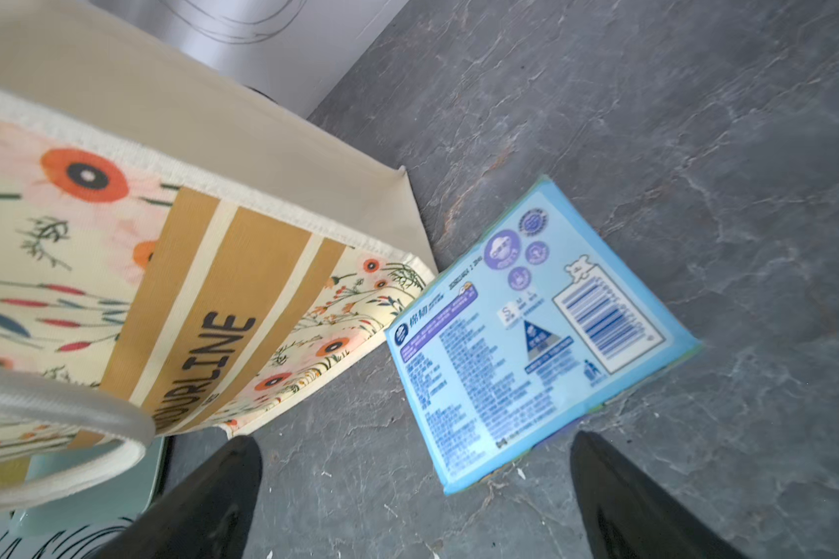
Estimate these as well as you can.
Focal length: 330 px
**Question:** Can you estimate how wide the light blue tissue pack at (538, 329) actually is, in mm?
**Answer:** About 131 millimeters

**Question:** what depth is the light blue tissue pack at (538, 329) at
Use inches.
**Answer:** About 6 inches

